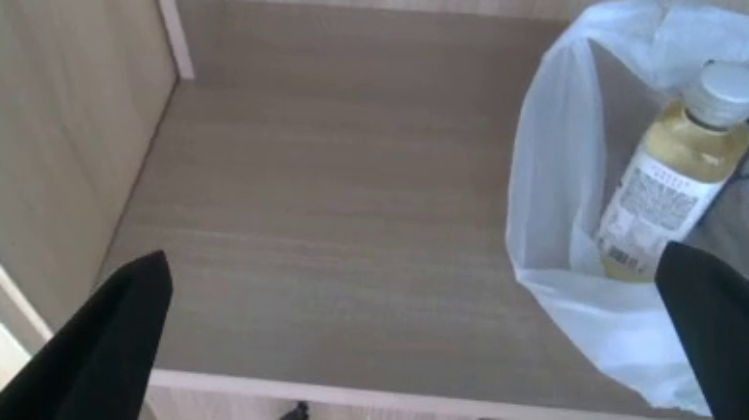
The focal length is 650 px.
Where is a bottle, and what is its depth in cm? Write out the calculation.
Position in the image: (697, 138)
Edges: (639, 145), (714, 197)
Size in pixels = sqrt((714 - 639)^2 + (197 - 145)^2) = 91 px
Real size: about 5.7 cm
Distance from the camera = focal length * real size / size in pixels = 650 * 5.7 / 91 = 40.7 cm
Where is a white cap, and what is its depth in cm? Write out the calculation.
Position in the image: (724, 93)
Edges: (702, 121), (746, 67)
Size in pixels = sqrt((746 - 702)^2 + (121 - 67)^2) = 70 px
Real size: about 4.1 cm
Distance from the camera = focal length * real size / size in pixels = 650 * 4.1 / 70 = 38.1 cm
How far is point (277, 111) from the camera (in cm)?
61.0
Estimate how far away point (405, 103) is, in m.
0.617
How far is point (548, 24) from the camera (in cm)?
68.6
